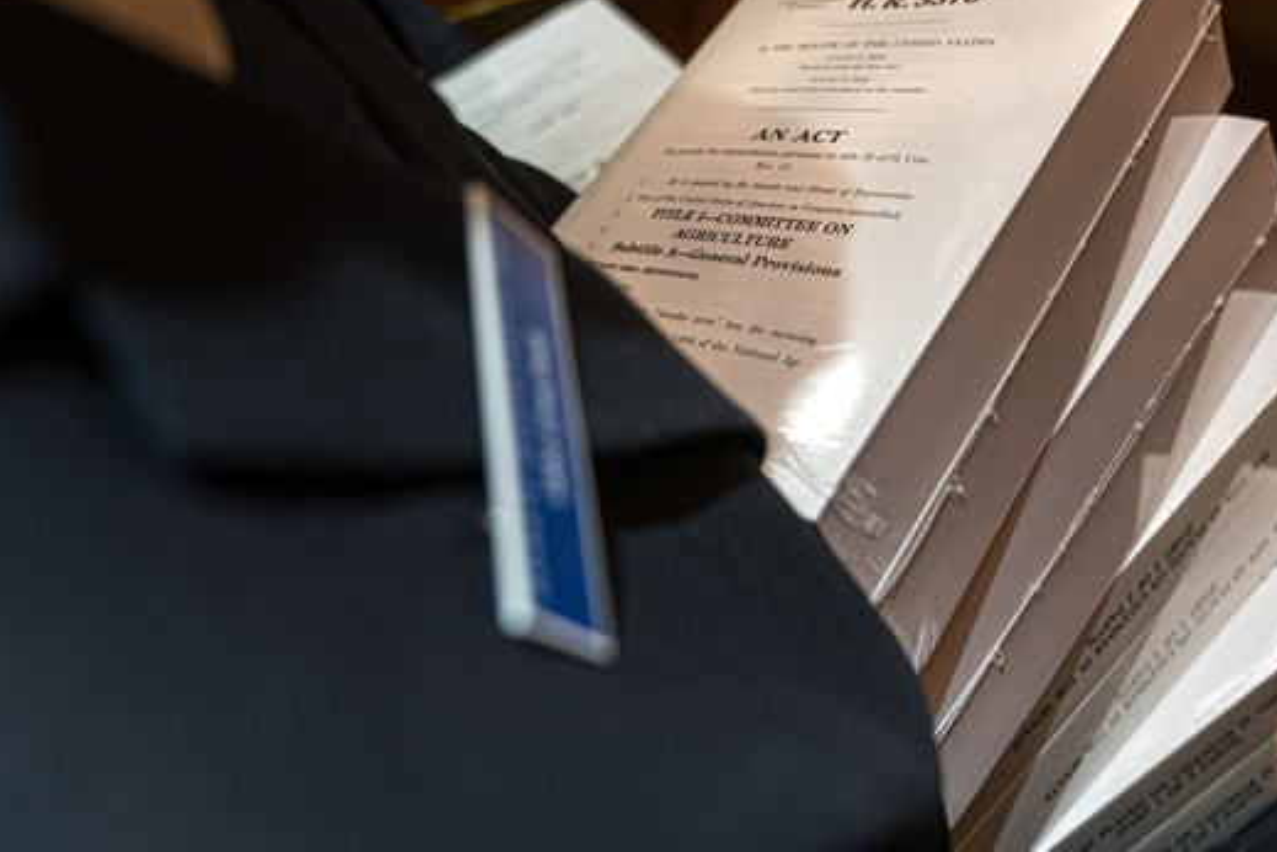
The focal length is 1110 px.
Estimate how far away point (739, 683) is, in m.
0.202
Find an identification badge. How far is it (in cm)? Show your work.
Location: (532, 439)
Edges: (488, 188), (567, 651)
Size in the image = √((567 − 488)² + (651 − 188)²) = 470 px
Real size ≈ 8.1 cm
Distance = focal length × real size ÷ size in the image = 1110 × 8.1 ÷ 470 = 19.1 cm
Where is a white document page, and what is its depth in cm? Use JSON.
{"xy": [857, 166], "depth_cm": 31.9}
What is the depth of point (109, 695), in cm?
17.6
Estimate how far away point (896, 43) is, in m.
0.352
